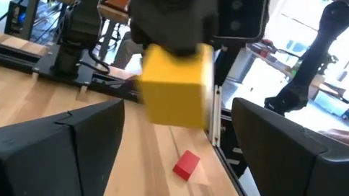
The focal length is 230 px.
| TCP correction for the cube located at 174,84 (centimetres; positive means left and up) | (0.2, 1.5) |
